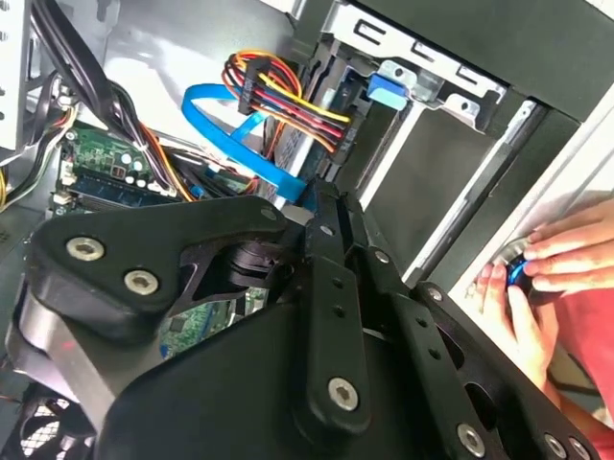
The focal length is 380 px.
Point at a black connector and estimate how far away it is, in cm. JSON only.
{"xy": [261, 64], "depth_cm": 16.4}
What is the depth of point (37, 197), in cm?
32.9
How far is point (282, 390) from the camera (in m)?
0.066
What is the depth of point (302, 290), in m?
0.089
